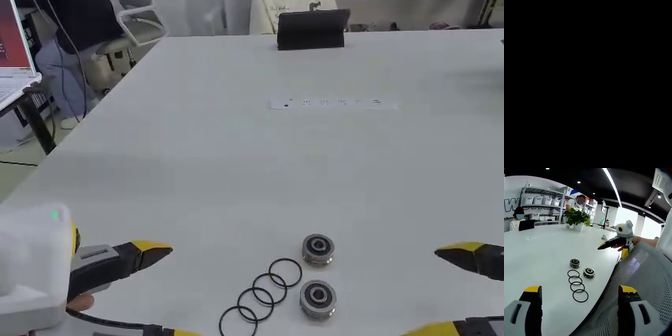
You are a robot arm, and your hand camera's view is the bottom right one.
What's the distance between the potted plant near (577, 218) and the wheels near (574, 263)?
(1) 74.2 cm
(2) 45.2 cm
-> (1)
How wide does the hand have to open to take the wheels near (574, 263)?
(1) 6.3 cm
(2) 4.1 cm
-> (2)
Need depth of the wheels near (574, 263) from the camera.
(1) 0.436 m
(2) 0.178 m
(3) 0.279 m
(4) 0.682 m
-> (3)
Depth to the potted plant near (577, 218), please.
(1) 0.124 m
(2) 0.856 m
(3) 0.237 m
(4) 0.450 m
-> (2)
